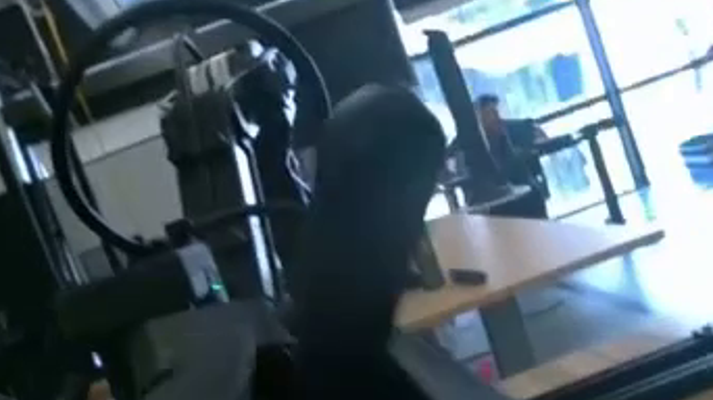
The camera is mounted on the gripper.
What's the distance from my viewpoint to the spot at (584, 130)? 4.51 m
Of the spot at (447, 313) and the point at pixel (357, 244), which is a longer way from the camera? The spot at (447, 313)
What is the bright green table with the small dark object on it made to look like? The table isn't bright green; it has a light tan, wood-coloured top.
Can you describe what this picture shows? It is a blurry, tilted view of an indoor space with dark equipment and a large black ring in front, a table beside it, and a person near big bright windows in the background.
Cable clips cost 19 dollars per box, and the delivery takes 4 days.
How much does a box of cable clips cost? A box of cable clips costs 19 dollars.
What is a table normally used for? A table is normally used for holding things or for working and eating at.
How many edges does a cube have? A cube has 12 edges.
